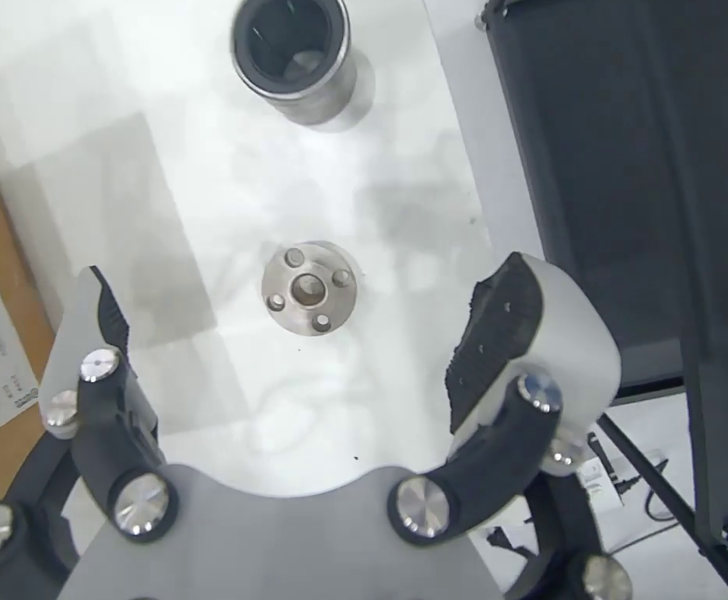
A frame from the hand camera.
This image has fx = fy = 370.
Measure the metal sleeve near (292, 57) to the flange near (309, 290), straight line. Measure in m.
0.129 meters
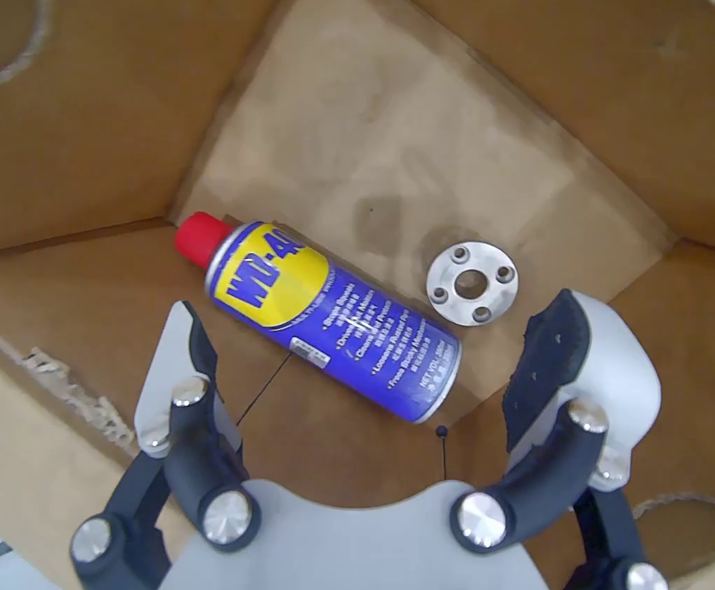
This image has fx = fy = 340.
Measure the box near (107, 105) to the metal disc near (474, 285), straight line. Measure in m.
0.222 meters
